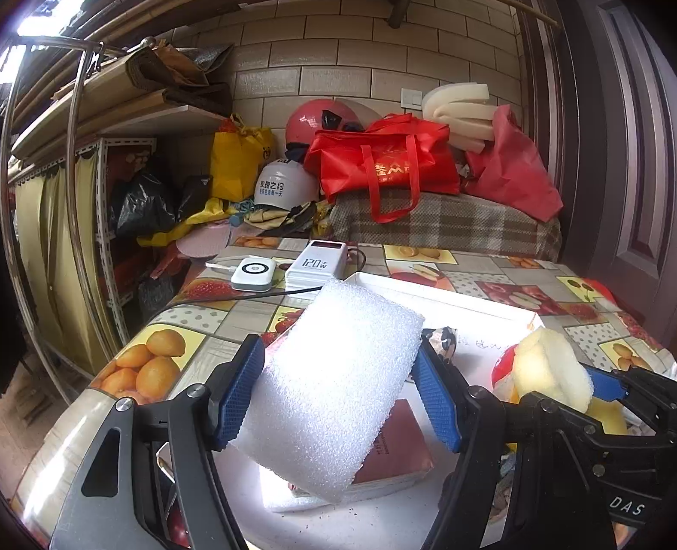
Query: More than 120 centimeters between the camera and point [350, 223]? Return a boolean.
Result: false
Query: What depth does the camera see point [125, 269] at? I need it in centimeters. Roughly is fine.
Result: Its depth is about 73 centimeters.
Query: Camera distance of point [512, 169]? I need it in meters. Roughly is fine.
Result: The camera is 0.58 meters from point [512, 169].
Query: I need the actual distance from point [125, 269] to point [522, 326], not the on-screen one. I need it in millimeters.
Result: 1103 millimeters
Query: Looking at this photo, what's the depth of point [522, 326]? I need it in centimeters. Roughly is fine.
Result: The camera is 26 centimeters from point [522, 326].
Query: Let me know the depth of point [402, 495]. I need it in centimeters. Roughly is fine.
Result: It's roughly 12 centimeters from the lens.
